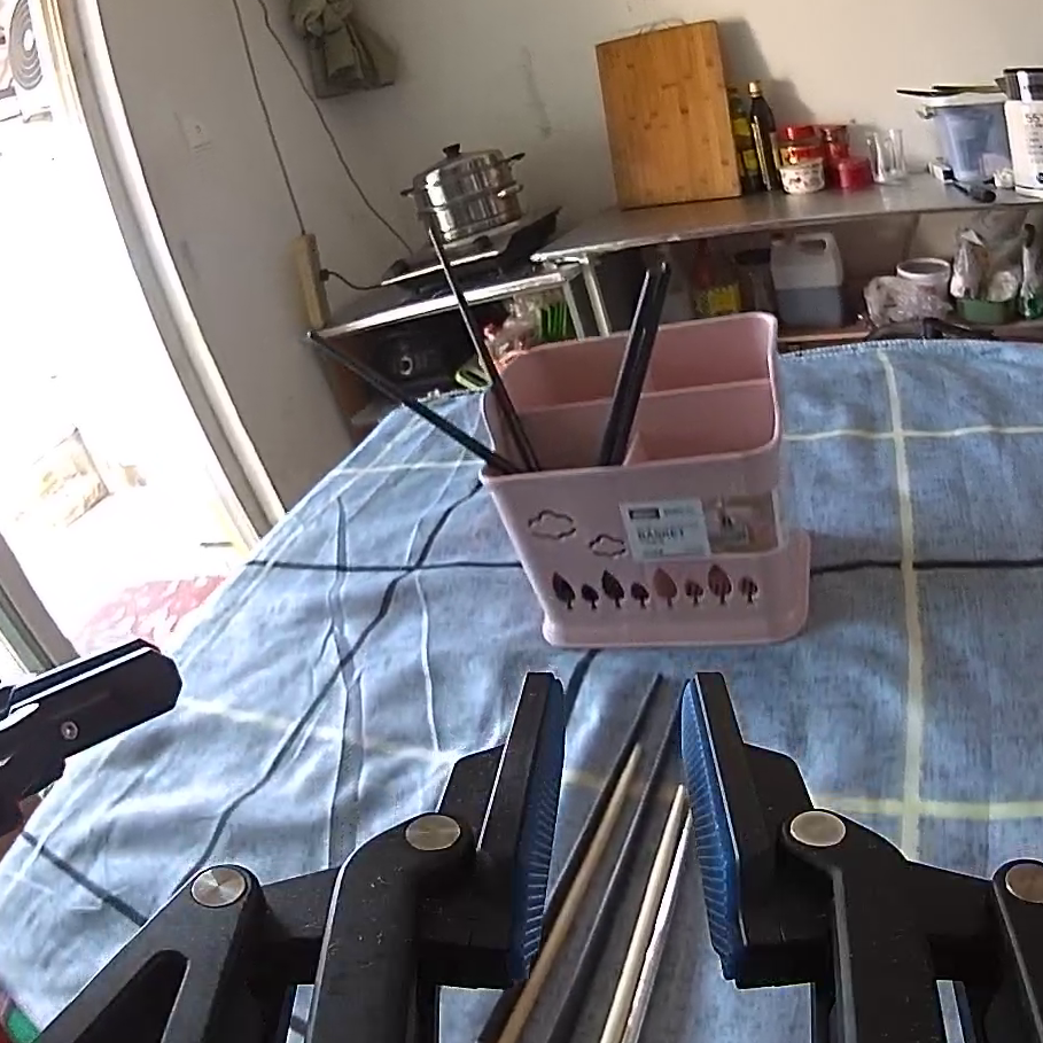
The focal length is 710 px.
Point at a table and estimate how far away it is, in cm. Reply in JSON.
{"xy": [1024, 666], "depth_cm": 28.2}
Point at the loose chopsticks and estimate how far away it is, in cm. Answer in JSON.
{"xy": [610, 909], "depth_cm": 24.6}
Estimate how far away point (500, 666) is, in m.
0.380
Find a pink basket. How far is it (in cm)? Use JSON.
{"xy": [655, 541], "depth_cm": 33.8}
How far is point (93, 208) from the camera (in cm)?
114.0
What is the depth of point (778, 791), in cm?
8.8
